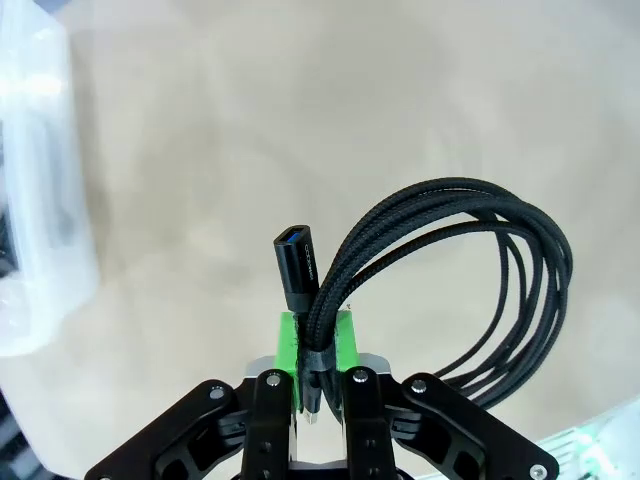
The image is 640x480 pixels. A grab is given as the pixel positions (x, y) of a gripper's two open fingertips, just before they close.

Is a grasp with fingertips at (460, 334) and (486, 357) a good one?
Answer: Yes

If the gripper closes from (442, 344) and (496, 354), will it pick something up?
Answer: Yes

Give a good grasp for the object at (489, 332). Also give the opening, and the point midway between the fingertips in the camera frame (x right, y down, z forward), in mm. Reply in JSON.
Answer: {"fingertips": [[464, 337], [482, 354]], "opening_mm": 28, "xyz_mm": [145, 94, 311]}

